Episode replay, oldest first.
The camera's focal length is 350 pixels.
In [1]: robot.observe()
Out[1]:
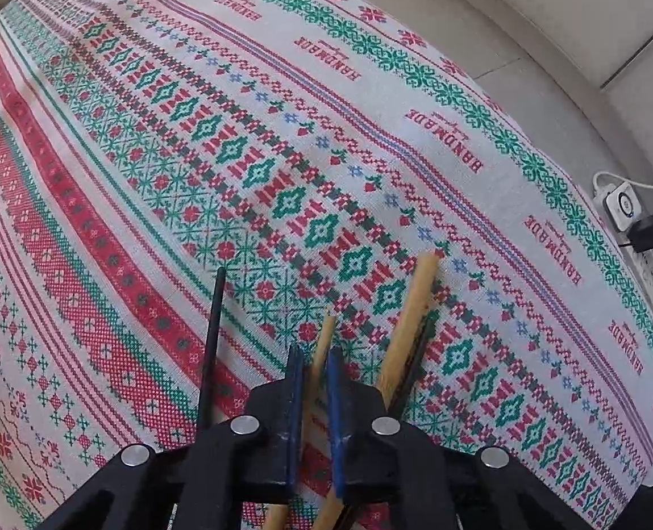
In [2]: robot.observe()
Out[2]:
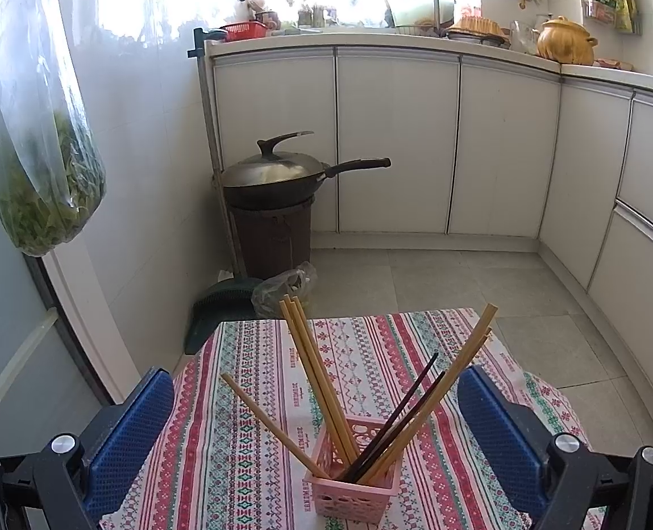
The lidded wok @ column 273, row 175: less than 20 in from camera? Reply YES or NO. NO
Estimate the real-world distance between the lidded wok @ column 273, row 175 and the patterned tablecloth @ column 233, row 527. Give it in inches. 30.6 in
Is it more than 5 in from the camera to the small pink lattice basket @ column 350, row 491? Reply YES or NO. YES
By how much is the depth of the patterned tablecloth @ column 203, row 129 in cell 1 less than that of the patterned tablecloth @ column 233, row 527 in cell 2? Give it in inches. 5.5 in
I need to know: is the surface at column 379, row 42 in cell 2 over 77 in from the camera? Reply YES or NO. NO
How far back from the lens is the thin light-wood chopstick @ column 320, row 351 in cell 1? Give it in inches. 4.8 in
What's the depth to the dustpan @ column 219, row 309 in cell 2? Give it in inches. 36.7 in
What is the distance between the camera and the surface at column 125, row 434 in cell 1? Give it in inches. 4.4 in
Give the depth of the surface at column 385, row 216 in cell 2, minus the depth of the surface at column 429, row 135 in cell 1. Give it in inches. 42.6 in
